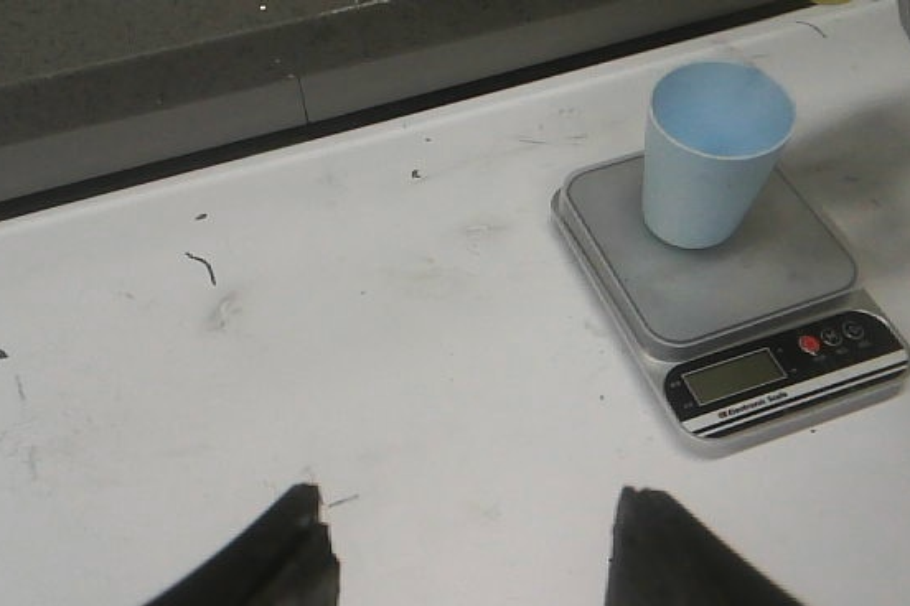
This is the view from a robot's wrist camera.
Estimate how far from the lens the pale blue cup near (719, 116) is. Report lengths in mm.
Estimated at 458 millimeters.
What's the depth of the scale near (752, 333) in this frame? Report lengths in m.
I'd estimate 0.454 meters.
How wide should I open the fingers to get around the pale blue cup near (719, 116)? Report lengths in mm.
Maybe 67 millimeters.
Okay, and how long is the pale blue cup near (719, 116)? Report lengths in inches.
Probably 3.9 inches.
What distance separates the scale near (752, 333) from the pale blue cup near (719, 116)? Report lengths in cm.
Just about 12.4 centimeters.
